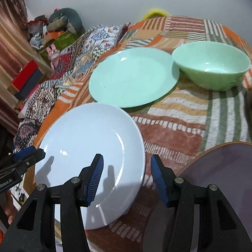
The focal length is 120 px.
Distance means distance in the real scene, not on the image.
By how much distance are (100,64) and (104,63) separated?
11 mm

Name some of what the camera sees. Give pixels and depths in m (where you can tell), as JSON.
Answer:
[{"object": "green bowl", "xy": [212, 64], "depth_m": 0.170}, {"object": "white plate", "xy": [90, 151], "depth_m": 0.167}, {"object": "mint-green plate", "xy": [133, 77], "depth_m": 0.223}, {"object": "purple plate", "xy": [236, 178]}, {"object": "round worktop", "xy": [178, 124], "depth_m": 0.142}]

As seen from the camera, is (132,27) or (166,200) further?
(132,27)

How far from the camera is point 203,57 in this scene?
17.5cm

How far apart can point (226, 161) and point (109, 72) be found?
0.268 metres

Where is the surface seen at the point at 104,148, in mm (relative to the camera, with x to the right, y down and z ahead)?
(-30, 31, 161)

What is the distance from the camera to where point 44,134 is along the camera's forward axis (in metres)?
0.251

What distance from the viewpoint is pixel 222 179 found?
85mm

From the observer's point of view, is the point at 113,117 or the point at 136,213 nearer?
the point at 136,213

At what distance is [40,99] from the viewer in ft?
1.725

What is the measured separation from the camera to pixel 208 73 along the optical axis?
11.3cm

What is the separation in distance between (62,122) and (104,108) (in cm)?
8.8

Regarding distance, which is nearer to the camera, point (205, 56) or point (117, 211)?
point (117, 211)

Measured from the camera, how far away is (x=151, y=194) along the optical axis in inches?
4.67

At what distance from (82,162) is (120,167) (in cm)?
6.1

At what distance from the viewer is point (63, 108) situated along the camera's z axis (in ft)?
0.995

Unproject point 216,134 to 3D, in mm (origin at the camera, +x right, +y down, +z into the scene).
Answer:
(108, 10, 113)

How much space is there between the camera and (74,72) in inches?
20.36
